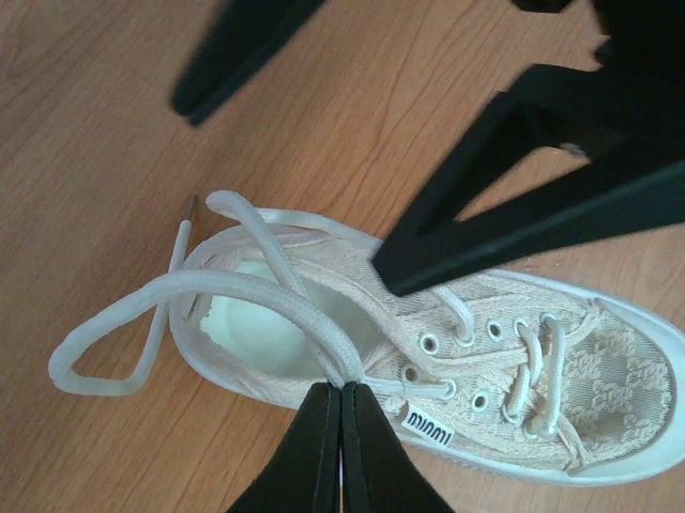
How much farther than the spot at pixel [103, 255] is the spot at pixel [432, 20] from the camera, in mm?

47

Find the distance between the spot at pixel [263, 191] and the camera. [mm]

226

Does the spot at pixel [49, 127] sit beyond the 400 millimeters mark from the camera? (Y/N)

N

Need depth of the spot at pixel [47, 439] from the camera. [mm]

193

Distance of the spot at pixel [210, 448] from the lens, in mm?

201

